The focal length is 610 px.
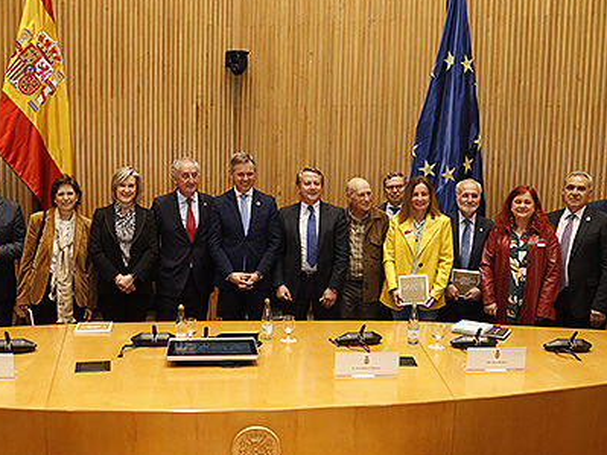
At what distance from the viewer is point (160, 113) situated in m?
5.08

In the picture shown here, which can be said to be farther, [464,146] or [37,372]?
[464,146]

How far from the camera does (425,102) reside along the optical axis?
484cm

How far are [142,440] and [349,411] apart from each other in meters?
0.70

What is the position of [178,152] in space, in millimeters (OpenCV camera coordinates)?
(-1047, -623, 5118)

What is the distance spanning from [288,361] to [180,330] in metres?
0.60

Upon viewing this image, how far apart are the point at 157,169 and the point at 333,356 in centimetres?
297

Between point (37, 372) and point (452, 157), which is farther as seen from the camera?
point (452, 157)

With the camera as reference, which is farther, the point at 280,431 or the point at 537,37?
the point at 537,37

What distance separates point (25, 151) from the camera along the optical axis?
14.9 feet

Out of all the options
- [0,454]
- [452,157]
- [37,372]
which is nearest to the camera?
[0,454]

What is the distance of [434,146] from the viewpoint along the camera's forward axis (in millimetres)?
4808

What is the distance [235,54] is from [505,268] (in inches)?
108

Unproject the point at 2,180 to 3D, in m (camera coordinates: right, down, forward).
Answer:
(-2.43, -0.38, 4.89)

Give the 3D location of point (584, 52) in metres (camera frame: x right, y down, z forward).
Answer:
(2.28, -1.42, 5.05)

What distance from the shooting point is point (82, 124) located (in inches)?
196

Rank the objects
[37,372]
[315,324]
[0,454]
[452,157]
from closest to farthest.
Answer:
[0,454]
[37,372]
[315,324]
[452,157]

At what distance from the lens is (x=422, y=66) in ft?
16.9

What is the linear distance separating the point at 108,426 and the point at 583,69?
4.66 m

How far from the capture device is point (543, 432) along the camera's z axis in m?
2.34

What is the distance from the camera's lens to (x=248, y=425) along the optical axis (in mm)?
2034

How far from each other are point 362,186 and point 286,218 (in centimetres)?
55

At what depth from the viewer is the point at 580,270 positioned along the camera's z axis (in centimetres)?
392
